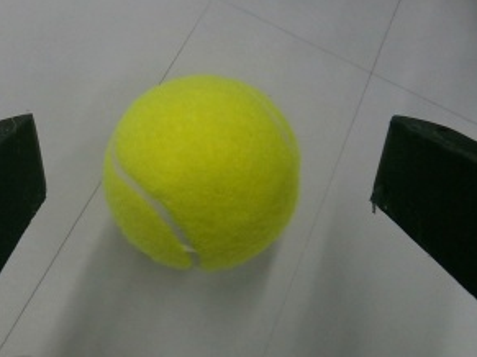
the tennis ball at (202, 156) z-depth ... 9.4 centimeters.
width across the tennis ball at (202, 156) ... 5.9 centimeters.
